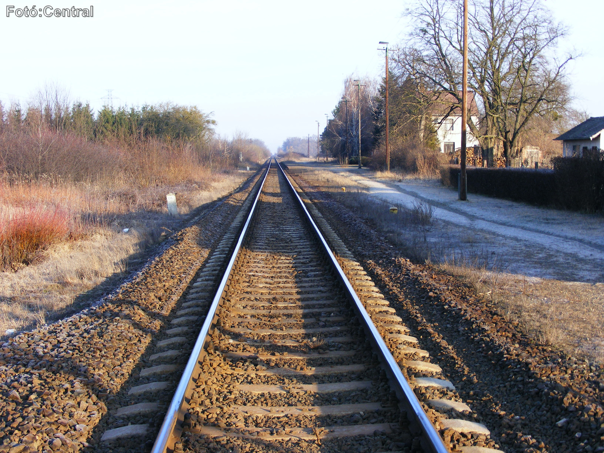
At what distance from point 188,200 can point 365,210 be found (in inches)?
296

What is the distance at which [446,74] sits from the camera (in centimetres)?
3164

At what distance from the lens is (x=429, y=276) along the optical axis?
731 cm

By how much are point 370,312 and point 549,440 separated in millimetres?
2595

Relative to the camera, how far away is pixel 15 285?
746cm

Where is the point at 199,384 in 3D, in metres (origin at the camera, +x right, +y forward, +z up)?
(-0.85, 3.84, -1.32)

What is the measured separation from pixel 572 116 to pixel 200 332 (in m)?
33.6

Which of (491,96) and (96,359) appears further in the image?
(491,96)

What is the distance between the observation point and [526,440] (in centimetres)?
318

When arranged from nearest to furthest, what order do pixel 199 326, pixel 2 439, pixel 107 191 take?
pixel 2 439 → pixel 199 326 → pixel 107 191

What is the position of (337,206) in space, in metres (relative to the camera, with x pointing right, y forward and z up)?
(1.29, 16.73, 0.72)

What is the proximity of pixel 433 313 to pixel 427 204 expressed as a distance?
13.4 metres

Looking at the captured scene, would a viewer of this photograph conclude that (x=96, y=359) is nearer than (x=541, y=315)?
Yes

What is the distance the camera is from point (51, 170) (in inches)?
709

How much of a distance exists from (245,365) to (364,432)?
56.5 inches

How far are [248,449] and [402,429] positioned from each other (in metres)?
1.07

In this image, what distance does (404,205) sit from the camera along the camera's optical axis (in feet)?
57.2

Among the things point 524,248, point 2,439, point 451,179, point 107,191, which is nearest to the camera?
point 2,439

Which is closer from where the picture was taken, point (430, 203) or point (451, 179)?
point (430, 203)

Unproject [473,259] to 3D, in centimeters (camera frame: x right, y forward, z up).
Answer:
(326, 878, -63)

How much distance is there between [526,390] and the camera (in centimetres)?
384

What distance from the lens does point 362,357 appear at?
4387 mm

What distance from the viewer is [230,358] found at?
4.43 metres
